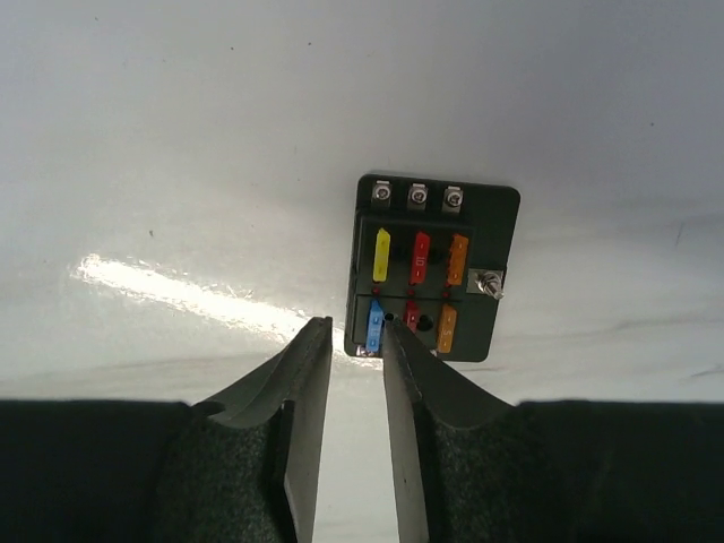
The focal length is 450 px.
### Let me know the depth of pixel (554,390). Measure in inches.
9.1

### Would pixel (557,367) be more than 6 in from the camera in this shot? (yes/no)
yes

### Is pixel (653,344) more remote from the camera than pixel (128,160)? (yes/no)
yes

